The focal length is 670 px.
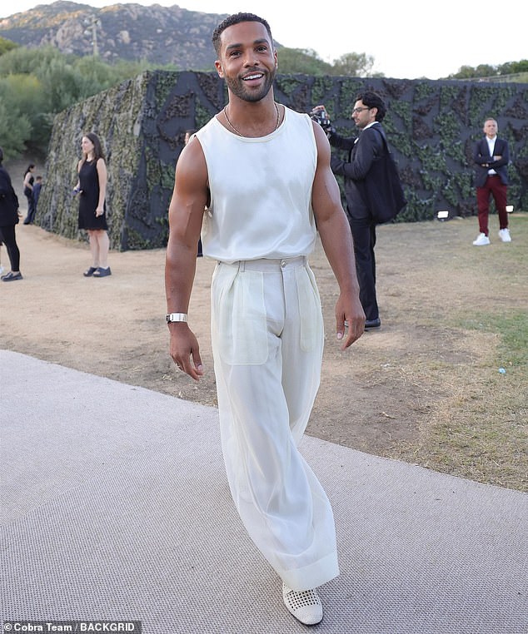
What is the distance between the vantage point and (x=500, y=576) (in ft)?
7.77

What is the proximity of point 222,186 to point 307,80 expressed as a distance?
12862mm

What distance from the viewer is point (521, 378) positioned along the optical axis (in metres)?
4.52

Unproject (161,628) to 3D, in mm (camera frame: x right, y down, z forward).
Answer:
(-329, 997, 2141)

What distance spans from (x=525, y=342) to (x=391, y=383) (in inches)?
59.1

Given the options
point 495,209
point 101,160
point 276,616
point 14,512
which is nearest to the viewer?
point 276,616

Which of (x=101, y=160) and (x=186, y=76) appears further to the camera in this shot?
(x=186, y=76)

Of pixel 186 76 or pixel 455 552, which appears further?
pixel 186 76

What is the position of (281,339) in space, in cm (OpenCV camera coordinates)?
(6, 8, 230)

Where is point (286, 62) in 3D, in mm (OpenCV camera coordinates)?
(1513, -17444, 45906)

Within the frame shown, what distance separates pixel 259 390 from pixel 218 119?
96cm

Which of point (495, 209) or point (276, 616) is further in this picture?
point (495, 209)

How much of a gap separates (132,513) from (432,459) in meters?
1.51

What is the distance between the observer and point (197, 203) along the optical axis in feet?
7.41

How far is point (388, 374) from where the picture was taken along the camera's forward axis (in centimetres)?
471

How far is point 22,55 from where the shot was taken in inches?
1400

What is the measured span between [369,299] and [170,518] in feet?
11.2

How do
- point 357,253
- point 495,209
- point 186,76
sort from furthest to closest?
point 495,209
point 186,76
point 357,253

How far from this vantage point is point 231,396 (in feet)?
7.39

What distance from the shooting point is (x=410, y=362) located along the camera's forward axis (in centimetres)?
495

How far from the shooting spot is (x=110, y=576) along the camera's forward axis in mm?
2402

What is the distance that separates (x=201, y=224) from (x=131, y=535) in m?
1.29

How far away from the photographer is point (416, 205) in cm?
1584
